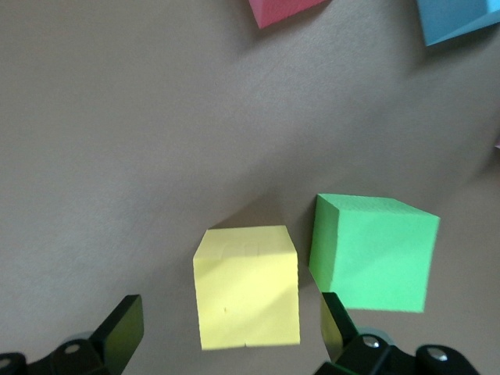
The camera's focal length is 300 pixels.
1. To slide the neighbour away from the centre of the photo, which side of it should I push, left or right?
Left
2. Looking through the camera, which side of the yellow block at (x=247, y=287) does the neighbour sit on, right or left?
Right
